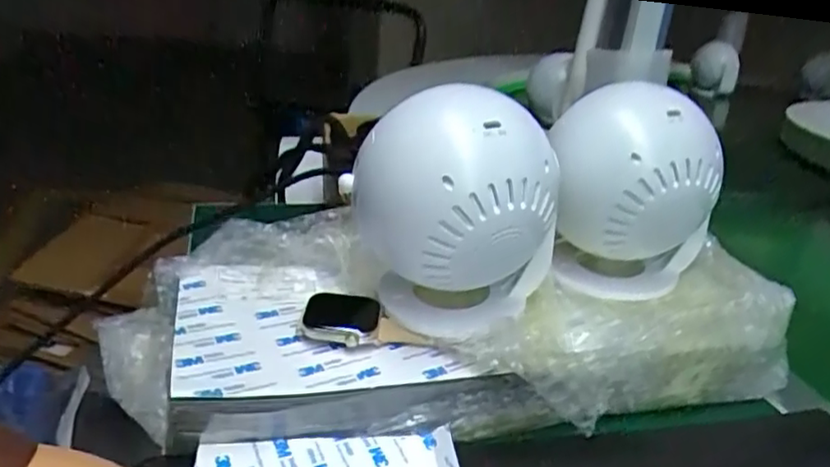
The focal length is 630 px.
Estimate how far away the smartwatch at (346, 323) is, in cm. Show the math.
Edges: (300, 320), (380, 319)
Physical span: about 4.4 cm
Apparent span = sqrt((380 - 300)^2 + (320 - 319)^2) = 80 px
Distance from the camera = focal length * physical span / apparent span = 630 * 4.4 / 80 = 34.6 cm
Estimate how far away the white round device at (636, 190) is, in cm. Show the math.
Edges: (636, 81), (636, 300)
Physical span: about 13.2 cm
Apparent span = 300 - 81 = 219 px
Distance from the camera = focal length * physical span / apparent span = 630 * 13.2 / 219 = 38.0 cm
